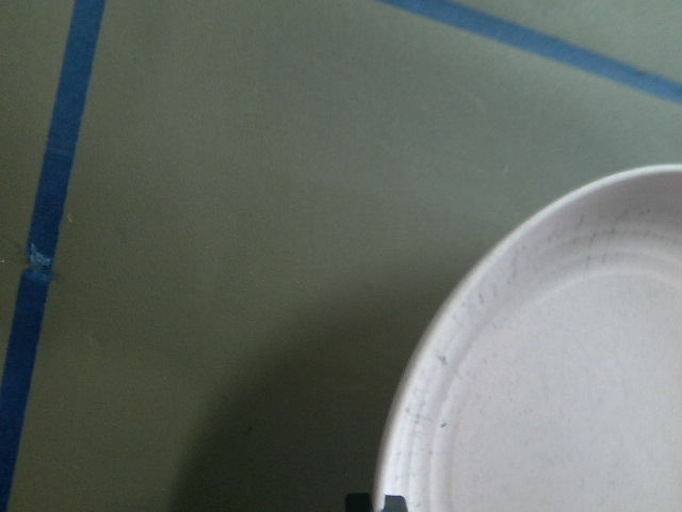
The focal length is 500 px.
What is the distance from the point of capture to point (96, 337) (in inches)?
7.42

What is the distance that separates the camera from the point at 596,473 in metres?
0.20

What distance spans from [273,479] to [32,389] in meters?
0.10

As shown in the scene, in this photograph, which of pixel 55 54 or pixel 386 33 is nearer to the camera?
pixel 55 54

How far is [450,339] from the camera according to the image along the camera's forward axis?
17.1cm

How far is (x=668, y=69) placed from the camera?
9.38 inches

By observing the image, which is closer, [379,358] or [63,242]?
[63,242]

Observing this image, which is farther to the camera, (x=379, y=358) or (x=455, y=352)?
(x=379, y=358)

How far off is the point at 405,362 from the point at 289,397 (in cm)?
5.2

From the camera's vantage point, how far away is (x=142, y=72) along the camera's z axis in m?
0.19

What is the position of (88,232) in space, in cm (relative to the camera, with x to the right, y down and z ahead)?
(-9.5, -1.0, 18.6)

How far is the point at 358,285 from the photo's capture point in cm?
21.0

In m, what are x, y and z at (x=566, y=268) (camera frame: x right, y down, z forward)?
(0.087, 0.004, 0.191)

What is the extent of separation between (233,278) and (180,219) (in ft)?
0.10

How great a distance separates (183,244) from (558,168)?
169 millimetres

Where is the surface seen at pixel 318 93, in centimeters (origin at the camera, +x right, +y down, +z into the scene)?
(-1.0, -6.7, 20.2)

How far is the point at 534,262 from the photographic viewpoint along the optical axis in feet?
0.60

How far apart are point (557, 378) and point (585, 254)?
5.0cm

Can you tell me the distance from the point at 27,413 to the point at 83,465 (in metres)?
0.03

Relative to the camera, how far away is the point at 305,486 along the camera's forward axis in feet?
0.69

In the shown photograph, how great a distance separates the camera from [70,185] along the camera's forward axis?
18.3cm
